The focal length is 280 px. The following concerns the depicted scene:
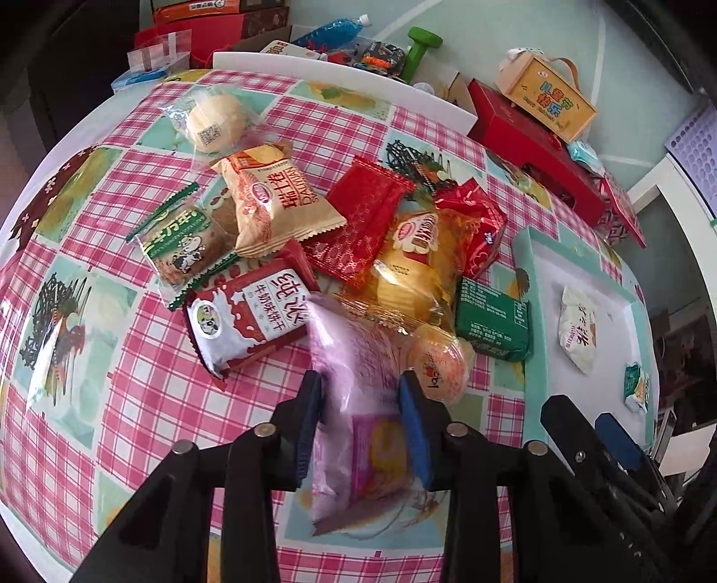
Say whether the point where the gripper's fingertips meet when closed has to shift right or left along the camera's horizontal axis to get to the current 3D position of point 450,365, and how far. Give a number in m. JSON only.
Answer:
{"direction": "right", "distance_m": 0.049}

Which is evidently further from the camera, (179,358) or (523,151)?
(523,151)

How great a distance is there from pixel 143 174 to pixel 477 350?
0.32 metres

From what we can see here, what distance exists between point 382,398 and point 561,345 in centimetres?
20.3

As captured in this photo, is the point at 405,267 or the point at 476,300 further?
the point at 476,300

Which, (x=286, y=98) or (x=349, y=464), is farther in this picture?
(x=286, y=98)

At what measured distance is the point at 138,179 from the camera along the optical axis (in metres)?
0.16

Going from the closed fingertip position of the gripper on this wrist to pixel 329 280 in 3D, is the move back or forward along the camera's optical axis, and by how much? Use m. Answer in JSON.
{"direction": "forward", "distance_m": 0.047}

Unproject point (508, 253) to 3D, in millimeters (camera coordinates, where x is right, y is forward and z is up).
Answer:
(153, 244, 55)

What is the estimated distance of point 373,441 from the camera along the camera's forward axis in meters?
0.10

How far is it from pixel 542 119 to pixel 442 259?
0.57 meters

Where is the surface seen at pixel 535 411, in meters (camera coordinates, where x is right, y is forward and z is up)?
(0.135, 0.167, -0.078)

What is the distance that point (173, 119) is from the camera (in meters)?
0.16

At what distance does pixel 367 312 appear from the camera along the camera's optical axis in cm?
15.1

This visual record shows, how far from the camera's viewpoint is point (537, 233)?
0.23m

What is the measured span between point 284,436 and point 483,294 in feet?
0.52

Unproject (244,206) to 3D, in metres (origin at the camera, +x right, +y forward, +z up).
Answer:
(-0.067, 0.145, 0.061)

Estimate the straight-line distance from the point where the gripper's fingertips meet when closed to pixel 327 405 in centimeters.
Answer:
2.7

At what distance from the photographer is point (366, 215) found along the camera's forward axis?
19.3cm

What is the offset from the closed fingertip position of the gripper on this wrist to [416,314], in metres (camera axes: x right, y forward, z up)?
(0.033, 0.018, 0.032)

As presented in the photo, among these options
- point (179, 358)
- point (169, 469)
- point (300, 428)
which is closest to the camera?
point (169, 469)

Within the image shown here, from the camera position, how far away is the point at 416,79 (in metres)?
0.44

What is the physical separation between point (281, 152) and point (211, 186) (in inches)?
2.55

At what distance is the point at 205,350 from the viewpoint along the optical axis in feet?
0.40

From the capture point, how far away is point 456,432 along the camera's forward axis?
0.245 ft

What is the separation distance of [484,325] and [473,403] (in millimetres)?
56

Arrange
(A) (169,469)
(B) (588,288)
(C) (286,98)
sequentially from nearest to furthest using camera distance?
(A) (169,469) < (C) (286,98) < (B) (588,288)
